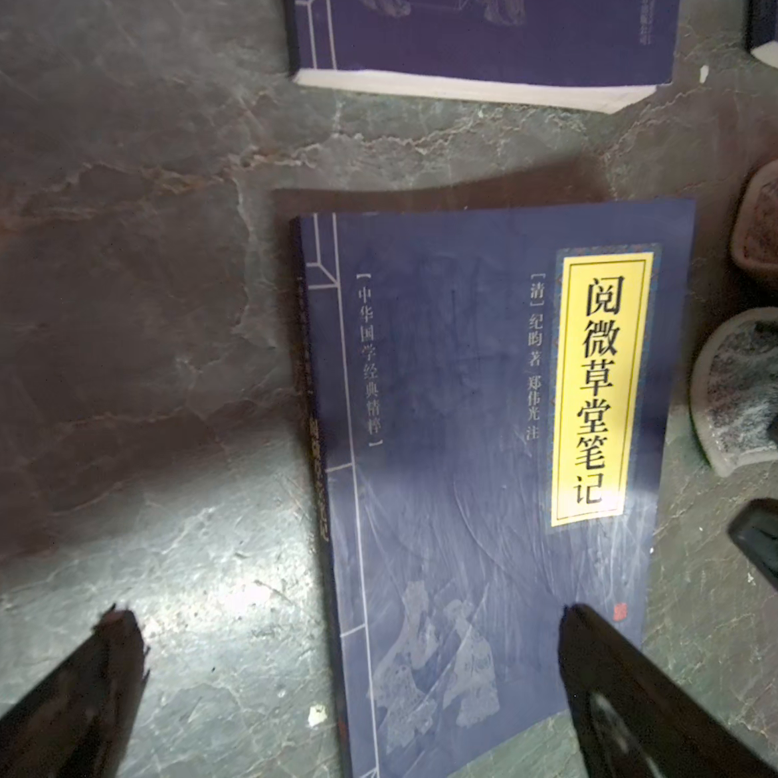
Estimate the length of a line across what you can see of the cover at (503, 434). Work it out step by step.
Physical size ≈ 19.1 cm
Edges: (495, 210), (516, 735)
Size in pixels = √((516 - 495)² + (735 - 210)²) = 525 px
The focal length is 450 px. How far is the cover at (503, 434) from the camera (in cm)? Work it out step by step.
Distance = focal length × physical size / size in pixels = 450 × 19.1 / 525 = 16.4 cm
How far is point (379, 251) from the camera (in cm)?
13.3
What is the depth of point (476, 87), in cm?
14.1
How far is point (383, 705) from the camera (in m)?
0.156
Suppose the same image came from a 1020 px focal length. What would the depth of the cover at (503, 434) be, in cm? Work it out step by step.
Distance = focal length × physical size / size in pixels = 1020 × 19.1 / 525 = 37.1 cm
